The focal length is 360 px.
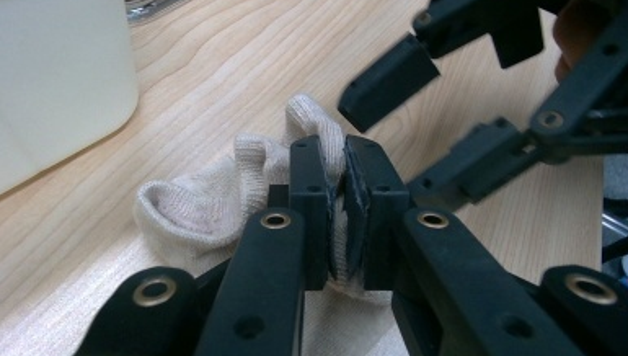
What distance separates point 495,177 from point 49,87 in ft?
0.49

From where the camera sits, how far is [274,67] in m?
0.20

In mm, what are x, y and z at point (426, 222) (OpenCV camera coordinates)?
(22, 9, 71)

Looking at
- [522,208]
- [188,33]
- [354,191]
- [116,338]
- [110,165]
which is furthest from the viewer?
[188,33]

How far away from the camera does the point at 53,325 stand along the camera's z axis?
0.362 feet

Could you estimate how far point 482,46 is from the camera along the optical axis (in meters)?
0.26

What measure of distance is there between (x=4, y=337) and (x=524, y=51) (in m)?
0.21

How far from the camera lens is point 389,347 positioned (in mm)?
128

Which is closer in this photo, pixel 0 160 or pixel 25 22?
pixel 25 22

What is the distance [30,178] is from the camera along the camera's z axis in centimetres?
13.2

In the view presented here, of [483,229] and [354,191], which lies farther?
[483,229]

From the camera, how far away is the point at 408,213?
7.3 centimetres

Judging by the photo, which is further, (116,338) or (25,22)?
(25,22)

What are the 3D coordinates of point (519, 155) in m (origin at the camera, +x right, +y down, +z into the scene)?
(0.064, -0.007, 0.110)

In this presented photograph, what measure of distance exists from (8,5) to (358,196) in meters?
0.10

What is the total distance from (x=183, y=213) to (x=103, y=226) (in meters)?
0.04

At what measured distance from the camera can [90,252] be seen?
125 mm

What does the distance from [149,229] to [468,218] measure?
13.8 cm

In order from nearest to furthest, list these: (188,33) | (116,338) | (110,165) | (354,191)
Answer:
1. (116,338)
2. (354,191)
3. (110,165)
4. (188,33)

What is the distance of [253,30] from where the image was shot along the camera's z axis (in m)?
0.22

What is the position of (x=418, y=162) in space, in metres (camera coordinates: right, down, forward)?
(0.053, -0.008, 0.182)

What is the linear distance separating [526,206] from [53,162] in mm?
214

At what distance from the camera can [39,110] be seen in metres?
0.12
